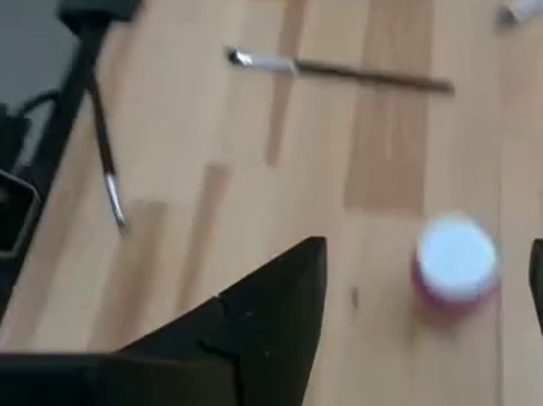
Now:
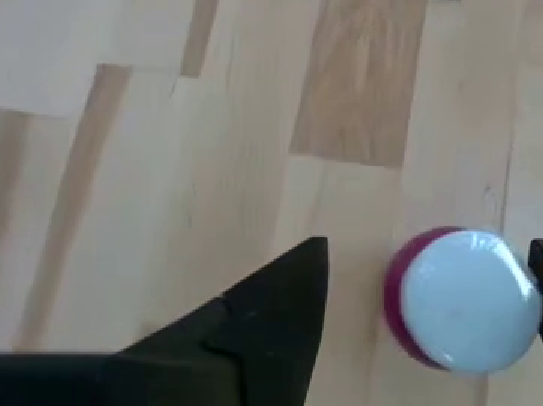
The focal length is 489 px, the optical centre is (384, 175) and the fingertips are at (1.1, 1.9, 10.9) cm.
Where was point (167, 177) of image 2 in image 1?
[259, 236]
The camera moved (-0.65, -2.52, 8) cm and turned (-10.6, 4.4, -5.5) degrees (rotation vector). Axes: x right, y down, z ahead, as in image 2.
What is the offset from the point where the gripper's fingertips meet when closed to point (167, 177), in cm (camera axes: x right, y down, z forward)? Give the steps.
In image 1: (259, 236)
Lens distortion: small
Corrected for the turn = (259, 236) rotated by (10.6, -4.4, 5.5) degrees = (218, 131)
Parallax in x = 218 - 167 = 51 px
Pixels from centre = 218 - 384 = -166 px
Depth = (focal length × move right - pixels from centre × move ahead) / parallax = (489 × (-0.65) - (-166) × 8) / 51 = (-317.85 - (-1328)) / 51 = 1010.15 / 51 = 19.8 cm
Right of the camera = (x - centre x) × depth / focal length = (167 - 384) × 19.8 / 489 = -8.8 cm
Down from the camera = (y - centre y) × depth / focal length = (177 - 175) × 19.8 / 489 = 0.1 cm
From the fingertips = (right, down, depth) - fingertips = (-8.8, 0.1, 19.8) - (1.1, 1.9, 10.9) = (-9.9, -1.8, 8.9) cm
Between the fingers? no
